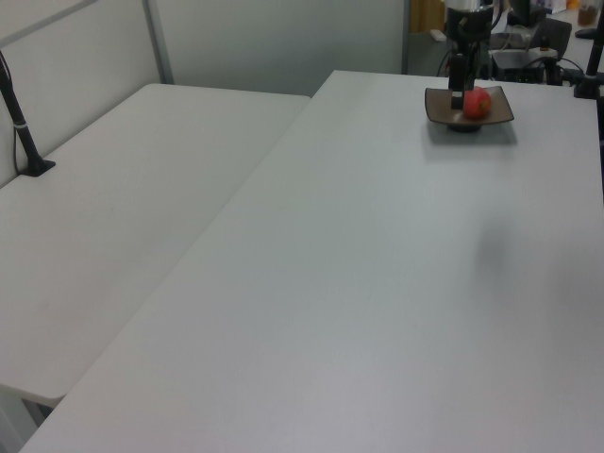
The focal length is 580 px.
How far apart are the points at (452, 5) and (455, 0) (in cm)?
1.0
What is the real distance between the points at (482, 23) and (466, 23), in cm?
2.6
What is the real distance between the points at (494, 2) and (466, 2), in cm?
4.7
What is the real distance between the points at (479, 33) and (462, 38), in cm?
2.8
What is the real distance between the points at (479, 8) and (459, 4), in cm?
3.7
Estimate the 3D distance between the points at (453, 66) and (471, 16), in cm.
8.3
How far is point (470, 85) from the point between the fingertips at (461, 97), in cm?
4.5
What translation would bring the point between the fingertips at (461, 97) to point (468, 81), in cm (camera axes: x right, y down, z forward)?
1.9, -3.5, 2.3
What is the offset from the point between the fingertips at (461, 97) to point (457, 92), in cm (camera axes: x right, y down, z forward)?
-2.5, 0.4, -6.0
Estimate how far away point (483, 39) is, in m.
0.97
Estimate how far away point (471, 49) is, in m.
1.00
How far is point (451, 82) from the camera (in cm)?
98.5
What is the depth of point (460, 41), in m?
0.98
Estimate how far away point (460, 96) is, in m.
1.01
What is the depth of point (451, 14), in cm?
96.8
